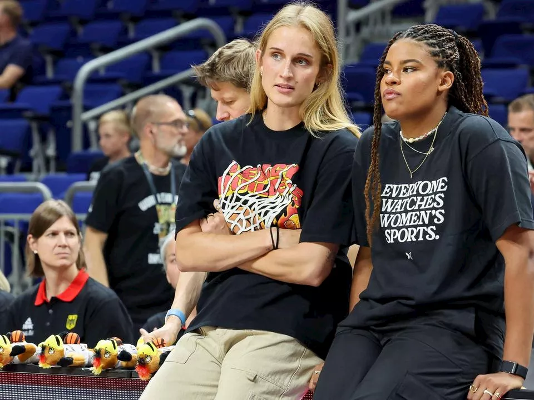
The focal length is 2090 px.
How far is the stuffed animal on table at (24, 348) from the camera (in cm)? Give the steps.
Opposite edges: (20, 330), (20, 363)
True span ≈ 9.7 cm
Apparent span = 363 − 330 = 33 px
Distance from the camera = focal length × true span ÷ apparent span = 2090 × 9.7 ÷ 33 = 614.3 cm
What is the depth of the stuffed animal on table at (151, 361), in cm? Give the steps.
Opposite edges: (136, 347), (174, 346)
True span ≈ 10.6 cm
Apparent span = √((174 − 136)² + (347 − 346)²) = 38 px
Distance from the camera = focal length × true span ÷ apparent span = 2090 × 10.6 ÷ 38 = 583.0 cm
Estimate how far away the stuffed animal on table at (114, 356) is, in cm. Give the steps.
Opposite edges: (92, 357), (137, 357)
True span ≈ 12.6 cm
Apparent span = 137 − 92 = 45 px
Distance from the camera = focal length × true span ÷ apparent span = 2090 × 12.6 ÷ 45 = 585.2 cm
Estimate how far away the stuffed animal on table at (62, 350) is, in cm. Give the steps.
Opposite edges: (38, 356), (93, 354)
True span ≈ 15.9 cm
Apparent span = √((93 − 38)² + (356 − 354)²) = 55 px
Distance from the camera = focal length × true span ÷ apparent span = 2090 × 15.9 ÷ 55 = 604.2 cm
